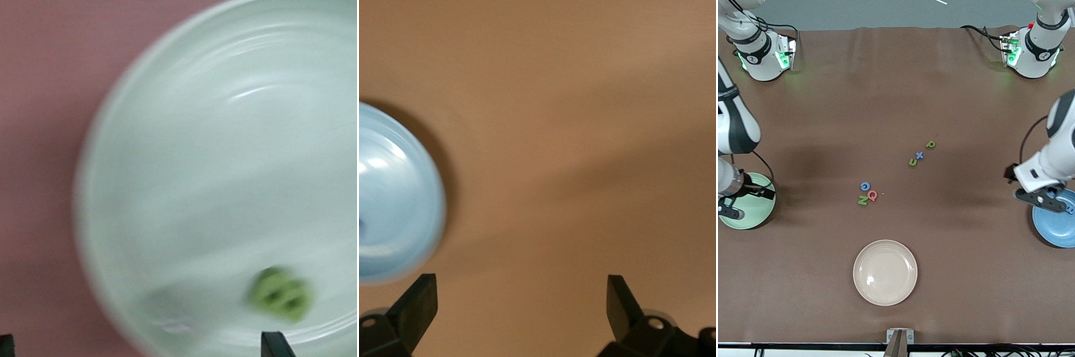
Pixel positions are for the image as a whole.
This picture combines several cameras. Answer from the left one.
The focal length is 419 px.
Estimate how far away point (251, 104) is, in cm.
20.2
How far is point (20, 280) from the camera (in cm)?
22.9
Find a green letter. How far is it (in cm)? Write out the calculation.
Position in the image: (283, 291)
Opposite edges: (254, 280), (309, 308)
Apparent size = sqrt((309 - 254)^2 + (308 - 280)^2) = 62 px
True size ≈ 3.4 cm
Distance from the camera = focal length * true size / apparent size = 419 * 3.4 / 62 = 23.0 cm
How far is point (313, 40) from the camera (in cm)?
19.1
